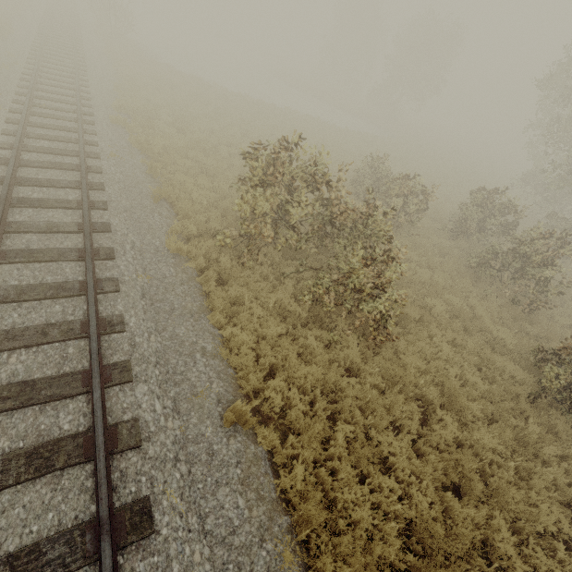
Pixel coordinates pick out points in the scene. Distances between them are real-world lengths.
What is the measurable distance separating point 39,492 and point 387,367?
6.73 meters

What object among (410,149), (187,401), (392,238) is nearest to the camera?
(187,401)

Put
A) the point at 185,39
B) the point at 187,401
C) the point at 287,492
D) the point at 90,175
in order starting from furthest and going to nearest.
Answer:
the point at 185,39
the point at 90,175
the point at 187,401
the point at 287,492

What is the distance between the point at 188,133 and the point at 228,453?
14.8 m

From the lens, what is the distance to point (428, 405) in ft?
22.7

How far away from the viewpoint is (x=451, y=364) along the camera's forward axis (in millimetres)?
7824

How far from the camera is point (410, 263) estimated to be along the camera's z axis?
35.8ft

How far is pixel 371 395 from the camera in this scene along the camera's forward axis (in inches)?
241

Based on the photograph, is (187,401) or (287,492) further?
(187,401)

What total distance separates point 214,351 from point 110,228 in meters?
4.16

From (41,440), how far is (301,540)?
12.6ft

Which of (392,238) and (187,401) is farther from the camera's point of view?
(392,238)

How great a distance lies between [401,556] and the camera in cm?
429

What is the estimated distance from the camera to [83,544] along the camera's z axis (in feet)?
10.5

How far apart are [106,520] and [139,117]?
50.0 feet

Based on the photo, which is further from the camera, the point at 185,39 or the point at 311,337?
the point at 185,39

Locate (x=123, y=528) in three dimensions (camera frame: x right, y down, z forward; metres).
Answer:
(-1.88, 2.81, 3.39)

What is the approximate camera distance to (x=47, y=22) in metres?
21.2

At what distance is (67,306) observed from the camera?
212 inches
